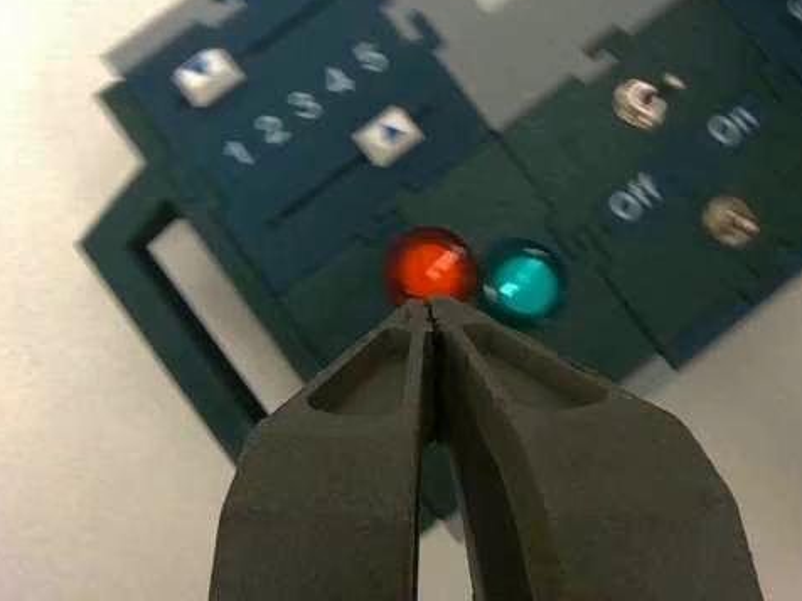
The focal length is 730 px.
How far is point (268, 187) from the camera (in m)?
0.27
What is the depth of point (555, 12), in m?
0.28
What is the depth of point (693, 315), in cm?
26.5
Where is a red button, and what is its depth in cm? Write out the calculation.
Location: (430, 266)
Opposite edges: (387, 267), (475, 262)
Span in pixels = √((475 − 387)² + (267 − 262)²) = 88 px
Real span ≈ 3.1 cm
Depth = focal length × real span / span in pixels = 730 × 3.1 / 88 = 25.7 cm
